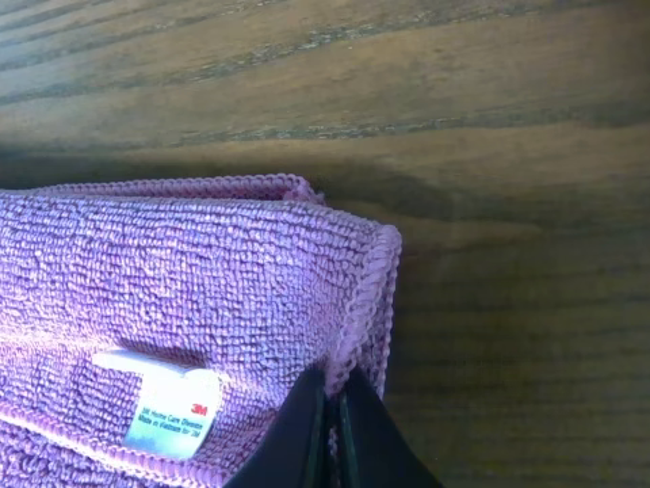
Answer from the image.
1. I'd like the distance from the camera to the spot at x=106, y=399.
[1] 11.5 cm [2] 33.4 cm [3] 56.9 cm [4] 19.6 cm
[1] 11.5 cm
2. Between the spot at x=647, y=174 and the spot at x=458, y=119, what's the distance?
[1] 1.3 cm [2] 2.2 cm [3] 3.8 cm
[3] 3.8 cm
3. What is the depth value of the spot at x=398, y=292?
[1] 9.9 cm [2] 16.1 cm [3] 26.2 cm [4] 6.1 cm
[1] 9.9 cm
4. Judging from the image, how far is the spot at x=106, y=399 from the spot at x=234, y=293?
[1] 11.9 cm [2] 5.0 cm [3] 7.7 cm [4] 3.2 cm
[2] 5.0 cm
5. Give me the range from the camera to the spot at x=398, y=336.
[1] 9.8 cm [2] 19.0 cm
[1] 9.8 cm
